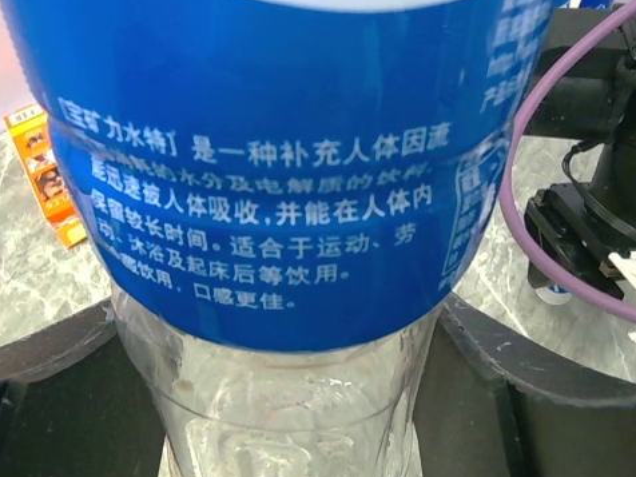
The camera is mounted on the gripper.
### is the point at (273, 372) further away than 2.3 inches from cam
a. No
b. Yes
b.

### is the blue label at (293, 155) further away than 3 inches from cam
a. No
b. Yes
a.

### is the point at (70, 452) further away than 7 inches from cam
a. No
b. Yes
a.

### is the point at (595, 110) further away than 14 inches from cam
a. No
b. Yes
a.

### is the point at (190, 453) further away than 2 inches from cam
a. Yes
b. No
a.

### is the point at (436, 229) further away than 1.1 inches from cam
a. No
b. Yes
b.

